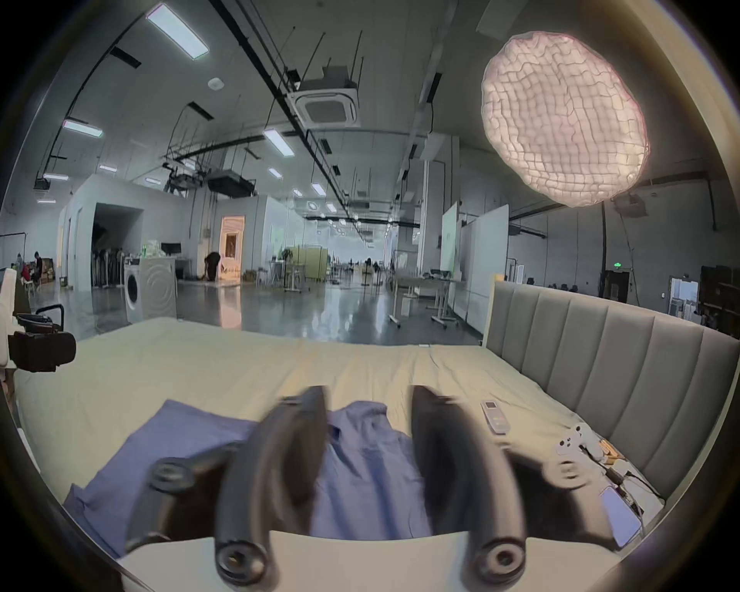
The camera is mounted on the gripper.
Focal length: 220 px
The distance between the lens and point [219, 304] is 3.57 m.
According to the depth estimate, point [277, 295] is 4.87 m from the camera.
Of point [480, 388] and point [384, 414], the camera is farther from point [480, 388].
